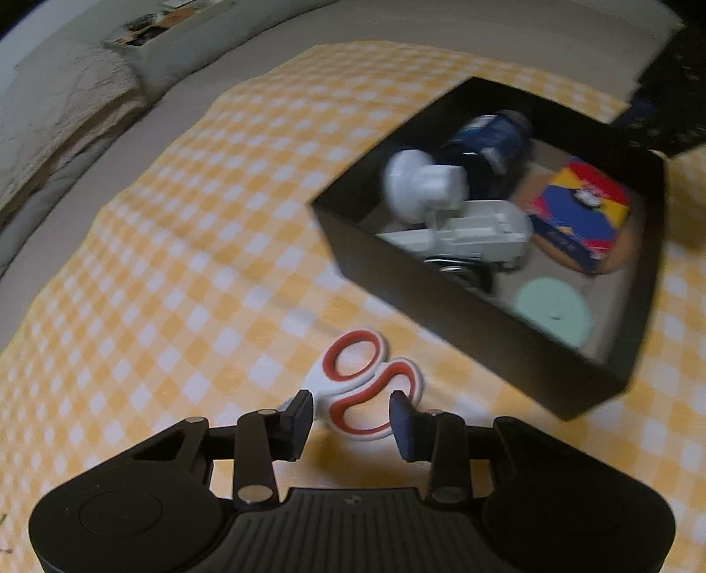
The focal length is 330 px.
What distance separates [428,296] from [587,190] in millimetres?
160

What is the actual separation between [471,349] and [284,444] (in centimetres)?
11.2

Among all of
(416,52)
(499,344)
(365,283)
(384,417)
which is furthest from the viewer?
(416,52)

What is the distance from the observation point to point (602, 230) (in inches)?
6.48

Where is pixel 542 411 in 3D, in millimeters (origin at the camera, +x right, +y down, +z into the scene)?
(107, 50, 157)

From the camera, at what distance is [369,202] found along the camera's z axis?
20.4 cm

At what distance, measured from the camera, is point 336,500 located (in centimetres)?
6.0

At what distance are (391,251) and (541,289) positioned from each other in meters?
0.100

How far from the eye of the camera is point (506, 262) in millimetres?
187

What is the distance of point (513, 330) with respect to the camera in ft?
0.411

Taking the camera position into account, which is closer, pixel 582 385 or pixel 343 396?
pixel 582 385

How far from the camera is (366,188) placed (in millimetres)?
195

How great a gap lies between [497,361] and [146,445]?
0.158 m

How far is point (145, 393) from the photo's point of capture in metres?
0.215

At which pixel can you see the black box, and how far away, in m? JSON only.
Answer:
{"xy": [463, 304], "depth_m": 0.139}

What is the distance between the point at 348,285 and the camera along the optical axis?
0.220m

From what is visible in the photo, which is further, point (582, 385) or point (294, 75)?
point (294, 75)

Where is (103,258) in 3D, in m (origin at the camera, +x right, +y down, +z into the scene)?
(-0.301, -0.076, 0.310)
